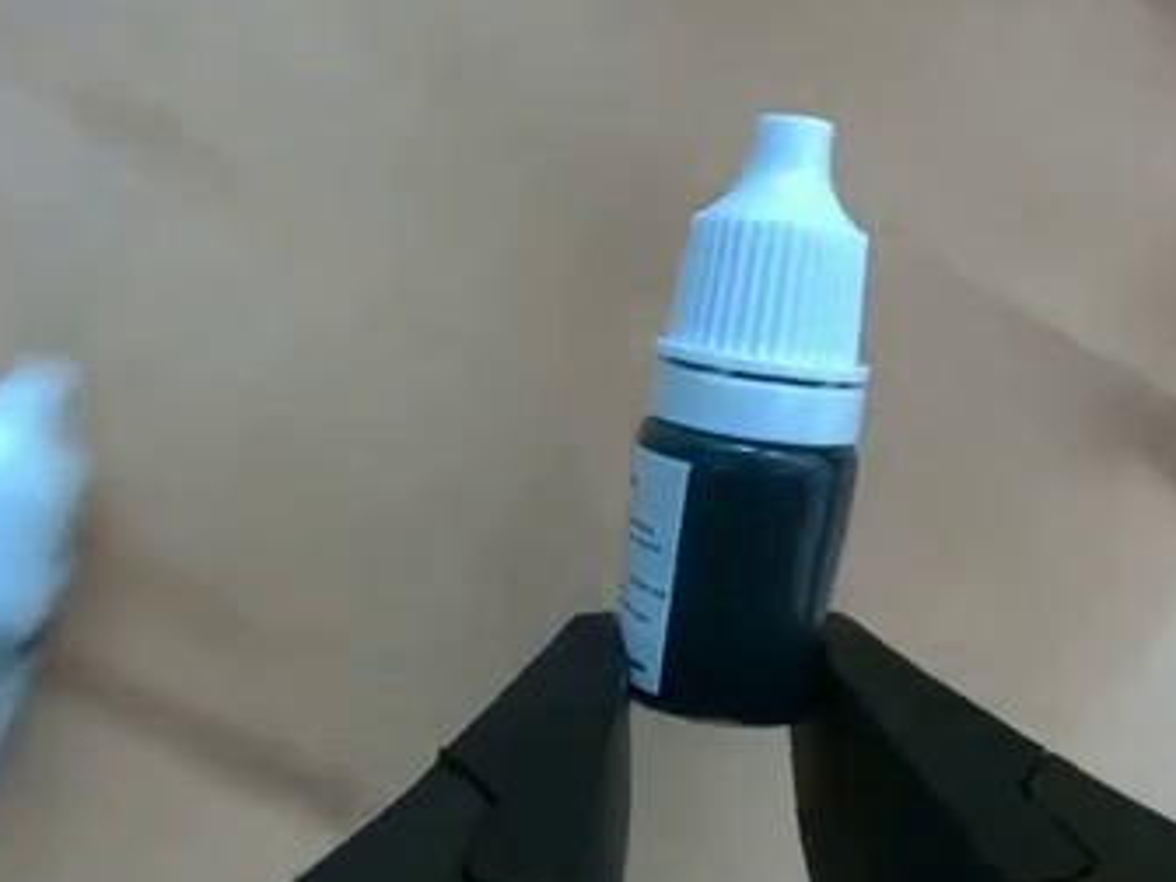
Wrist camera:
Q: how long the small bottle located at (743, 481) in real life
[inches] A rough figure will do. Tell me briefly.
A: About 2 in, I think.
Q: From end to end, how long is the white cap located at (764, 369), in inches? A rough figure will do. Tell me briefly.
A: Around 1 in, longest side.
